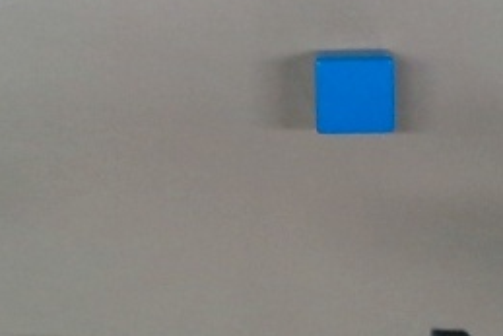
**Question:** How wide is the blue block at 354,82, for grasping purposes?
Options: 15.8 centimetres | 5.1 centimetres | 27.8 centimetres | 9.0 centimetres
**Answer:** 5.1 centimetres

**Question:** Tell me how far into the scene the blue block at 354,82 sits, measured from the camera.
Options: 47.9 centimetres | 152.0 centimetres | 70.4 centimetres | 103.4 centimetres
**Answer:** 47.9 centimetres

